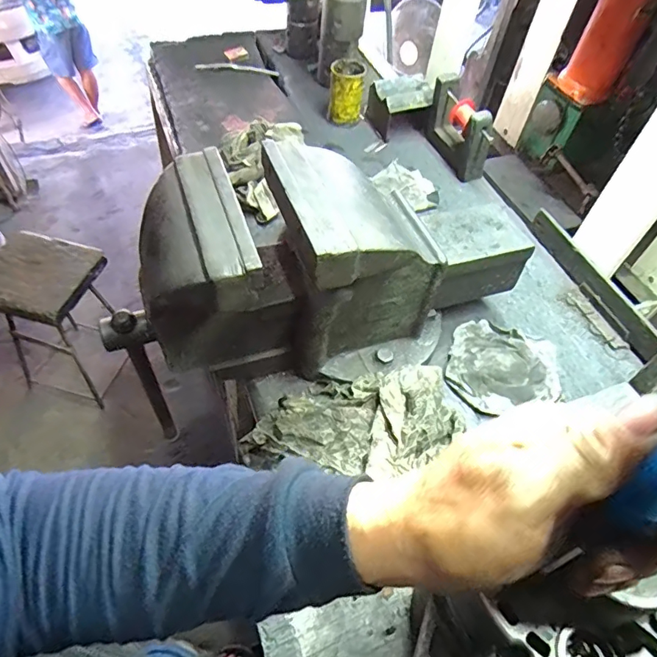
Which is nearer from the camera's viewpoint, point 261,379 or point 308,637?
point 308,637

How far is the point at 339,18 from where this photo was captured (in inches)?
38.67

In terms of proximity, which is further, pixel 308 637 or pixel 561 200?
pixel 561 200

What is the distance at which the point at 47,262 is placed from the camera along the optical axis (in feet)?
3.99

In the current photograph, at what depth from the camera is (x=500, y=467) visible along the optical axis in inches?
7.32

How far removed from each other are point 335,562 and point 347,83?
100.1cm

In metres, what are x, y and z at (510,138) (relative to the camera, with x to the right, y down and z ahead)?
(0.559, -0.586, 1.482)

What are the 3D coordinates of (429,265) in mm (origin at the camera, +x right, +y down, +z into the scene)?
(123, -76, 582)

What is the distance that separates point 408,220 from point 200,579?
50.7 cm

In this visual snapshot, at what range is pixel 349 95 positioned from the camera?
1.02 meters

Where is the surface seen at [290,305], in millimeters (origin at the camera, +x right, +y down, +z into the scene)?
(-46, -28, 582)

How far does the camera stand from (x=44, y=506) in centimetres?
26.9

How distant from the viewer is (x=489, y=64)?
7.950 ft

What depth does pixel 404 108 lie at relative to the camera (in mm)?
1026

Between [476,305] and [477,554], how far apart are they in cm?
64.2

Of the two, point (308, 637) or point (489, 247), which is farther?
point (489, 247)

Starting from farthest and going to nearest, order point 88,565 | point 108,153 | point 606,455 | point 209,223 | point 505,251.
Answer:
point 108,153, point 505,251, point 209,223, point 88,565, point 606,455

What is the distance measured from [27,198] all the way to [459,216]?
1.98 m

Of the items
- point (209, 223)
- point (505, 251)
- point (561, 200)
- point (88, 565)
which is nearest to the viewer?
point (88, 565)

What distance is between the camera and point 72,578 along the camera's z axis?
25.3cm

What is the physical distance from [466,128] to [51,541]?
918 millimetres

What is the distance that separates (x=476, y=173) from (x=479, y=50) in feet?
6.34

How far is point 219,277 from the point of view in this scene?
1.436ft
